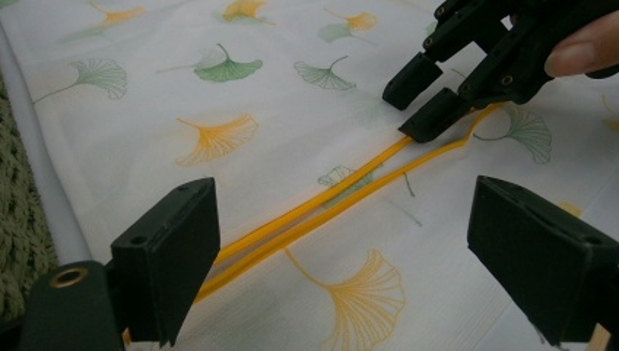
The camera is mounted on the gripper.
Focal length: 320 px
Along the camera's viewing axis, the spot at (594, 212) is 17.9cm out.
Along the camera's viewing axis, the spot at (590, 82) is 27.4cm out.
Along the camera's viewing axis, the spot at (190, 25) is 30.0cm out.
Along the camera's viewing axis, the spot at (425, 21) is 34.4cm out.
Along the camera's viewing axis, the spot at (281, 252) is 15.1cm out.
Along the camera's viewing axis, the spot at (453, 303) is 14.1cm out.
